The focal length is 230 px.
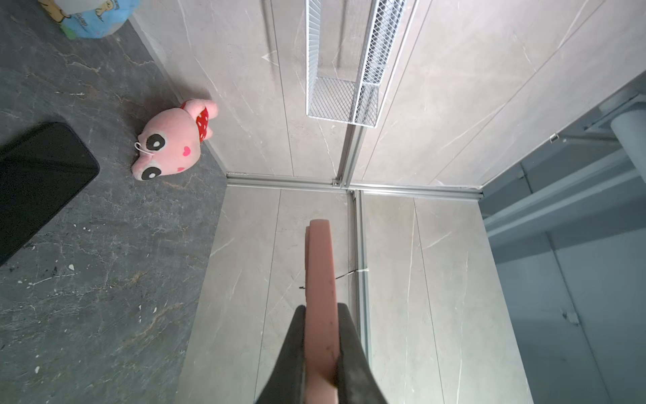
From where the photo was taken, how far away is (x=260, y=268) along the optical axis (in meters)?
0.730

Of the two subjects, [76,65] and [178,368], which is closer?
[76,65]

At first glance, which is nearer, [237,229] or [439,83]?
[439,83]

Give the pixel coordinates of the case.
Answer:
(47,174)

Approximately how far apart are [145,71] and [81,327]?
380 mm

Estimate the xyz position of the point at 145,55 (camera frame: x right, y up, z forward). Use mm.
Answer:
(-307, 220, 390)

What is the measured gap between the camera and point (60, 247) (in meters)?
0.278

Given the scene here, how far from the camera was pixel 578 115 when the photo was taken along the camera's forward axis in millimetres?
537

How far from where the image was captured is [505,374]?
638mm

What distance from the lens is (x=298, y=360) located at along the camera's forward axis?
0.064 m

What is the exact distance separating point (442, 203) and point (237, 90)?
77.8 cm

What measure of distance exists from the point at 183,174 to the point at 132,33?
10.13 inches

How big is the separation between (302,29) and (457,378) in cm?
88.8

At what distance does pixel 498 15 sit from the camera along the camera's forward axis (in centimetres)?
36.5

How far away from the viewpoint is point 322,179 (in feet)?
2.762

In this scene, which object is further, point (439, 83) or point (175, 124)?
point (439, 83)

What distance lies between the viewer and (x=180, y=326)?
1.777 feet

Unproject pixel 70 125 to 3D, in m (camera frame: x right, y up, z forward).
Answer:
(-0.313, 0.076, 0.280)
